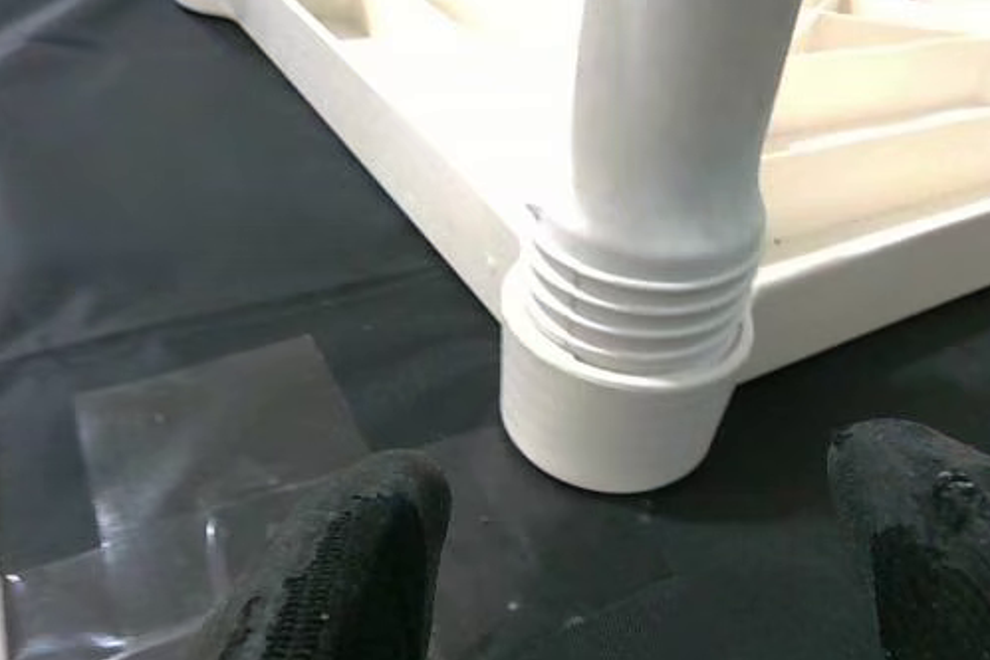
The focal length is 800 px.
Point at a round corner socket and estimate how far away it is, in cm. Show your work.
Pixel: (612, 433)
Edge pixels: (503, 361), (723, 415)
Span in the image = sqrt((723 - 503)^2 + (415 - 361)^2) = 227 px
Real span: about 5.0 cm
Depth = focal length * real span / span in the image = 800 * 5.0 / 227 = 17.6 cm
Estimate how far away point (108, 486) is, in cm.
17.6
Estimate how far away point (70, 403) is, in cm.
19.2
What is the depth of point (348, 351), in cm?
21.8
